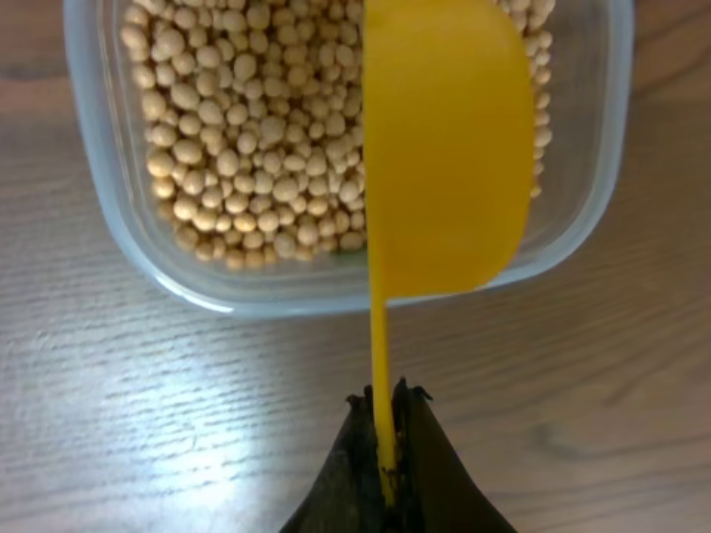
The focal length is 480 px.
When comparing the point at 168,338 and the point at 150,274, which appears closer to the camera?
the point at 150,274

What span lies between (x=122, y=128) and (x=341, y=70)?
2.70 inches

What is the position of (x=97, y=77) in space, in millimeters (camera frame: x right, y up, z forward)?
(-64, 47, 120)

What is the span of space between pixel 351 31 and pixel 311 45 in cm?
1.3

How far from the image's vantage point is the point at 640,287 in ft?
0.891

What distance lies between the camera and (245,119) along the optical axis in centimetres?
14.7

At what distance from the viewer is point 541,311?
25.8cm

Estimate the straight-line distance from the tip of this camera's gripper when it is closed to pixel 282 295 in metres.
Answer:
0.062

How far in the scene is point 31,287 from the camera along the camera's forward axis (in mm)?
193

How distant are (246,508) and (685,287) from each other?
279mm

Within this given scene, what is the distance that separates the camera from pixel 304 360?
23.1 centimetres

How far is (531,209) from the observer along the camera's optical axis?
0.178m

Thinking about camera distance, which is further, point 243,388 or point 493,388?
point 493,388

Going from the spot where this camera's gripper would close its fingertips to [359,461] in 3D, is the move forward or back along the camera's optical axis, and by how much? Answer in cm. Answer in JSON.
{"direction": "back", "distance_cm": 2.7}

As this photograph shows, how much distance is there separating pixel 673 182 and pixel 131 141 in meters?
0.268

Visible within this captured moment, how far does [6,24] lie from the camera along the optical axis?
16.8cm

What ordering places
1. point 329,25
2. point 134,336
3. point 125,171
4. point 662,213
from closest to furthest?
1. point 125,171
2. point 329,25
3. point 134,336
4. point 662,213

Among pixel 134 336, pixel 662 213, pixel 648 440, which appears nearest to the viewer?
pixel 134 336

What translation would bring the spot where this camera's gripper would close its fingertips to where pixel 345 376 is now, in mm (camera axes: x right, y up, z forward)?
(-8, -20, 144)

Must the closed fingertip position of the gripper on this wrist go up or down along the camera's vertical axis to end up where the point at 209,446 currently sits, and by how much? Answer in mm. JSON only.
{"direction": "down", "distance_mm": 51}

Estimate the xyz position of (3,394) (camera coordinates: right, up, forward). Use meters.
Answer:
(-0.144, -0.053, 0.201)

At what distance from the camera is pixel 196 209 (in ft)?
0.472

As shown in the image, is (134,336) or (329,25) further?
(134,336)

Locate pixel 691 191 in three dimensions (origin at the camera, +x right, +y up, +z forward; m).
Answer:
(0.190, 0.042, 0.262)

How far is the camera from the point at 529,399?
0.273 meters

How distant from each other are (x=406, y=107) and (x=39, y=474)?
0.231 metres

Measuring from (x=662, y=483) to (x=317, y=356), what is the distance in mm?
275
